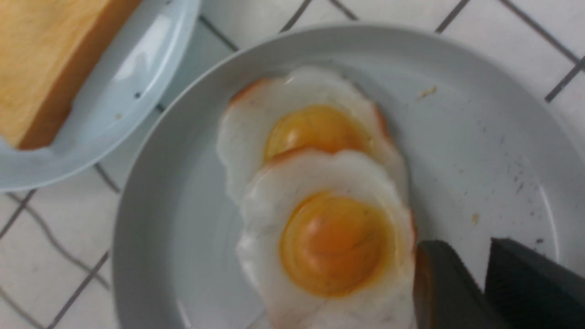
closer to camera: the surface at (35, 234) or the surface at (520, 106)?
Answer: Between the surface at (35, 234) and the surface at (520, 106), the one more in the foreground is the surface at (520, 106).
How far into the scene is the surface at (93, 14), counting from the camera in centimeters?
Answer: Along the camera's viewing axis, the surface at (93, 14) is 16.5 cm out.
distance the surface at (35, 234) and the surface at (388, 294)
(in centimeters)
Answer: The surface at (388, 294) lies at a distance from the surface at (35, 234) of about 16.6 cm.
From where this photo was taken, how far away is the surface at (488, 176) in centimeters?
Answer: The camera is separated from the surface at (488, 176) by 16.2 cm.
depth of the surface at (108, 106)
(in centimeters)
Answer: Looking through the camera, the surface at (108, 106) is about 18.6 cm away.
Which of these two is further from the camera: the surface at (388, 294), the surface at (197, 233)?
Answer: Between the surface at (388, 294) and the surface at (197, 233), the more distant from the lens is the surface at (197, 233).
